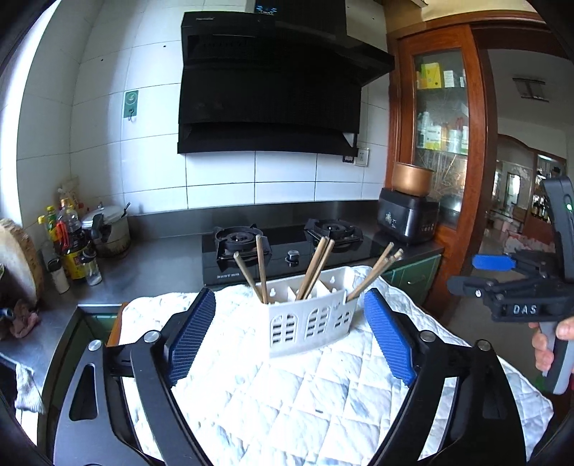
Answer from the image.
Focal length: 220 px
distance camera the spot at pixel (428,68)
85 cm.
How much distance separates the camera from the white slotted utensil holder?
35 cm.
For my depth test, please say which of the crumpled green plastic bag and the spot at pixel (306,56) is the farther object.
I can't see the crumpled green plastic bag here.
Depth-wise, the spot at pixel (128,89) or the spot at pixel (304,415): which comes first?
The spot at pixel (304,415).
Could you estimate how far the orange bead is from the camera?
No orange bead in view, so I can't say.
